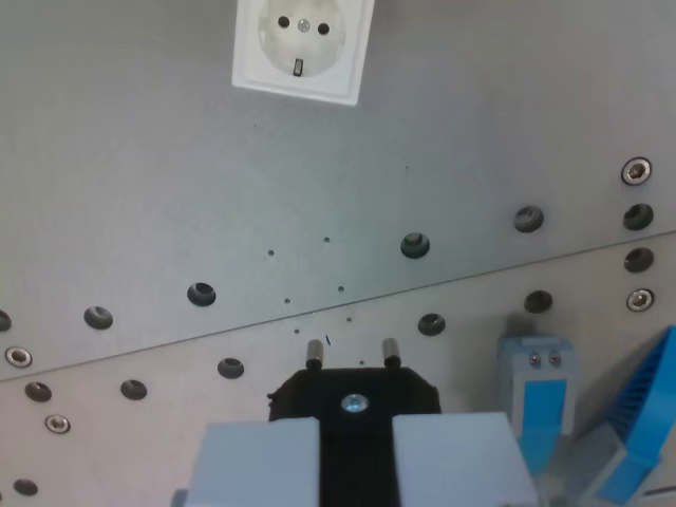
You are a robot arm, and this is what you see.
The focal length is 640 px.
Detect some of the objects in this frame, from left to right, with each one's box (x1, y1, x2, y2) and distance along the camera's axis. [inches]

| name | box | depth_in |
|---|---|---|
| white power socket | [232, 0, 375, 106] | 12.2 |
| blue plastic part | [519, 380, 566, 475] | 15.9 |
| blue plastic part | [597, 326, 676, 505] | 16.8 |

